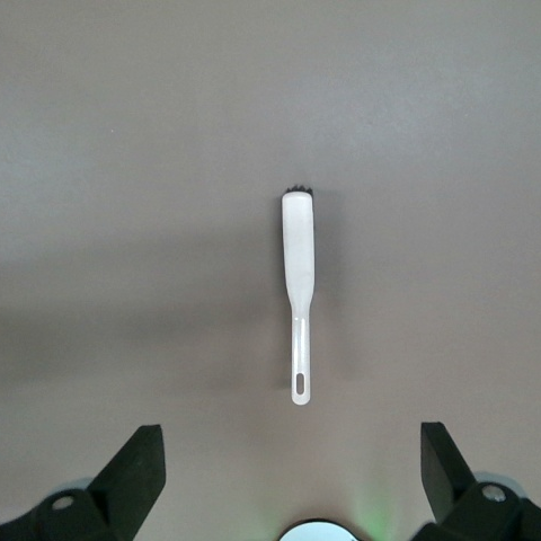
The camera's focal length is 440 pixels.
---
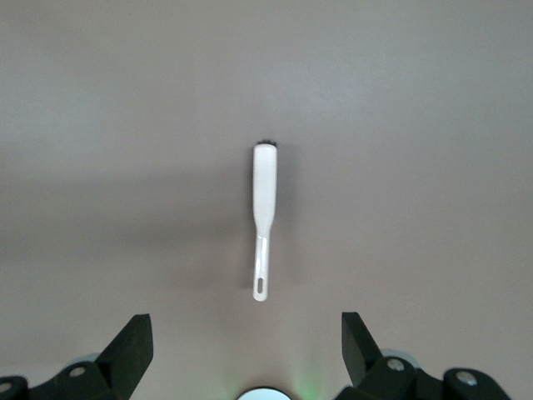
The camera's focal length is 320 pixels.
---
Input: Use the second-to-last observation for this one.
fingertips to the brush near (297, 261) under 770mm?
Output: yes
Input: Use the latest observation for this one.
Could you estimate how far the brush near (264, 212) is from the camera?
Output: roughly 592mm
